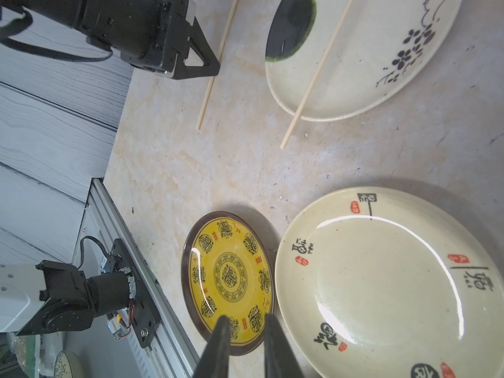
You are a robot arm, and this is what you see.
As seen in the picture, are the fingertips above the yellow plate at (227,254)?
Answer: no
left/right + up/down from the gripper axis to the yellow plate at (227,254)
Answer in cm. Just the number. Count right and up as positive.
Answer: -3, -10
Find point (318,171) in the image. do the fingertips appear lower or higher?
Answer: lower
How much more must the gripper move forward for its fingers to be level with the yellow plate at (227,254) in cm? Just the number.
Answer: 15
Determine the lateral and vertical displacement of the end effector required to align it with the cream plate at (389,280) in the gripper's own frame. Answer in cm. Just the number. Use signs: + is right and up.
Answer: +11, -4
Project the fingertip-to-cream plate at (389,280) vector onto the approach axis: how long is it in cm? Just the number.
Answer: 6
